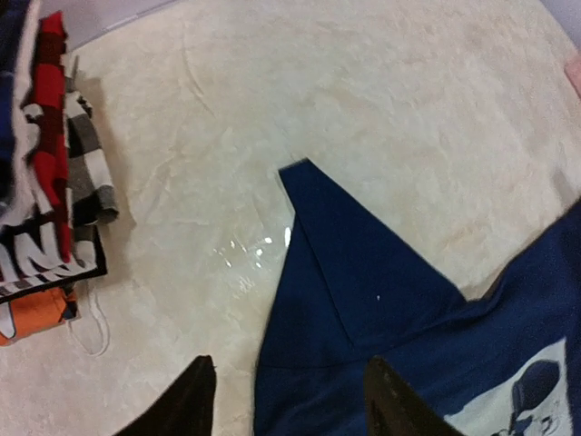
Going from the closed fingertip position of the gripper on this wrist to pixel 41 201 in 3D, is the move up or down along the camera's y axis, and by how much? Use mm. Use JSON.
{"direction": "up", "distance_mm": 60}

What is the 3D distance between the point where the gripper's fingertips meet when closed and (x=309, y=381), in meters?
0.156

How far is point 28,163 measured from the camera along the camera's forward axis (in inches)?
5.91

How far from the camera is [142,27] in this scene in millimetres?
302

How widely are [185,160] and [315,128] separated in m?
0.121

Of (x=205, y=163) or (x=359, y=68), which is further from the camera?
(x=359, y=68)

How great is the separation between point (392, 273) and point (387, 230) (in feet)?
0.122

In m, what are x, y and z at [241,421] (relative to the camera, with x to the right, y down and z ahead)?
(-0.039, 0.173, 0.216)

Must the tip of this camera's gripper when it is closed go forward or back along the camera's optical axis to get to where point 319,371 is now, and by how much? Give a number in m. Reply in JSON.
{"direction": "forward", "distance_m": 0.134}

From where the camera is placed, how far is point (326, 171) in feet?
0.874

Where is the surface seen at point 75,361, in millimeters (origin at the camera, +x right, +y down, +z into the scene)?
(-197, 137, 218)

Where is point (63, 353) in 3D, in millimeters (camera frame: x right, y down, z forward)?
(-213, 133, 219)

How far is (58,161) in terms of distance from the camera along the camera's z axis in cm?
17.2

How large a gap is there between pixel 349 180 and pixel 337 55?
142mm

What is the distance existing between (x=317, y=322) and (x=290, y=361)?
0.039 meters

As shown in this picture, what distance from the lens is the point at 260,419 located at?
0.705ft

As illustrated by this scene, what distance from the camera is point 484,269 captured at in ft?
0.827

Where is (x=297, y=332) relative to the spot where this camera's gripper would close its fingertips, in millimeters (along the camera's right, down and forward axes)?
(7, 42, 141)

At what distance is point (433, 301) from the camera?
24.0 cm

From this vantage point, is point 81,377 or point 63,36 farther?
point 81,377

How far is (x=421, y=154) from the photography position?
27.5 cm

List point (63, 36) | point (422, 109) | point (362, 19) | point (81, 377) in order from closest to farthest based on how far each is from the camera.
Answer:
point (63, 36) → point (81, 377) → point (422, 109) → point (362, 19)

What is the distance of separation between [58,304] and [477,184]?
1.338 feet

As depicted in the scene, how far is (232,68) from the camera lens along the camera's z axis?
288mm

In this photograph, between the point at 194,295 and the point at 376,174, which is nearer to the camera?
the point at 194,295

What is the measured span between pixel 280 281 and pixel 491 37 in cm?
43.2

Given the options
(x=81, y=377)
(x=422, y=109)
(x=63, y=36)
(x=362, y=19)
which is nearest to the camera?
(x=63, y=36)
